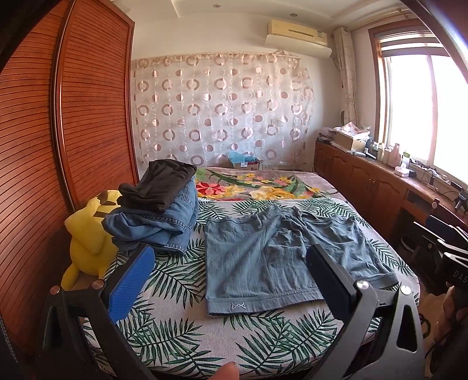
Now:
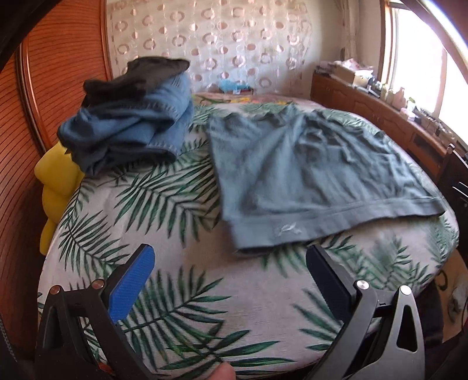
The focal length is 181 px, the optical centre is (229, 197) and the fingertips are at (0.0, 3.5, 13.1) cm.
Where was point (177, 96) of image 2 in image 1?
[185, 210]
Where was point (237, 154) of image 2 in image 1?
[221, 255]
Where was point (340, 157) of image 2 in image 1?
[296, 255]
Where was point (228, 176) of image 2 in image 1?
[213, 272]
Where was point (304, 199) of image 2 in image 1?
[257, 288]
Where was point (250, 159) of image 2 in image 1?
[228, 260]
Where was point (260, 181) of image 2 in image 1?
[231, 276]
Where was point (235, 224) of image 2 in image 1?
[210, 301]
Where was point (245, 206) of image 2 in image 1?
[218, 292]
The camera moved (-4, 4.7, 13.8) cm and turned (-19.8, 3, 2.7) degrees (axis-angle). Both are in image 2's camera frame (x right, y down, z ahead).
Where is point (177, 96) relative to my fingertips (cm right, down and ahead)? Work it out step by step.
In image 1: (185, 210)
Lens distortion: too large to triangulate
Depth by eye ≈ 21.7 cm
Right of the camera ≈ -7.3 cm
Down from the camera ≈ -14.1 cm
Offset = (right, down, depth) - fingertips = (-7.3, -14.1, 21.7) - (0.0, 3.5, 13.1) = (-7.3, -17.6, 8.6) cm
Is that point where the fingertips would close? no
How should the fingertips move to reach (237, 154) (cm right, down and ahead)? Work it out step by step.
In image 1: (221, 255)
Lens distortion: too large to triangulate
Depth by eye ≈ 22.0 cm
Right of the camera = (x - centre x) · depth / focal length = (237 - 229) · 22.0 / 181 = 1.0 cm
Down from the camera = (y - centre y) · depth / focal length = (154 - 197) · 22.0 / 181 = -5.2 cm
Offset = (right, down, depth) - fingertips = (1.0, -5.2, 22.0) - (0.0, 3.5, 13.1) = (1.0, -8.7, 8.9) cm
Is that point where the fingertips would close? no
